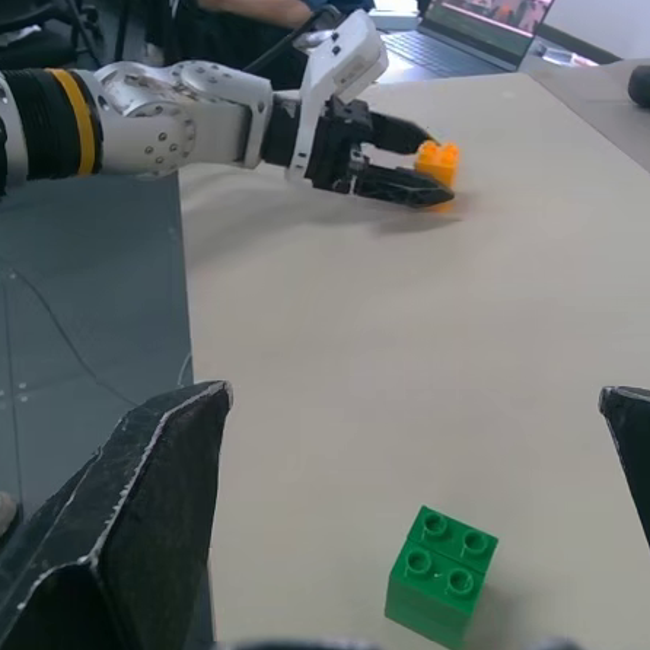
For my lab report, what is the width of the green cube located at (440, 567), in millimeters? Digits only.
31
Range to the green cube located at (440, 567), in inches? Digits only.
8.1
